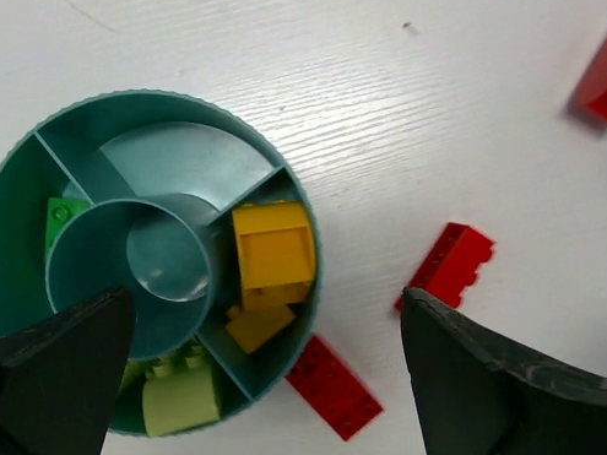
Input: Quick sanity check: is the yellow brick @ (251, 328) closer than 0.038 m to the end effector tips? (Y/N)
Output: N
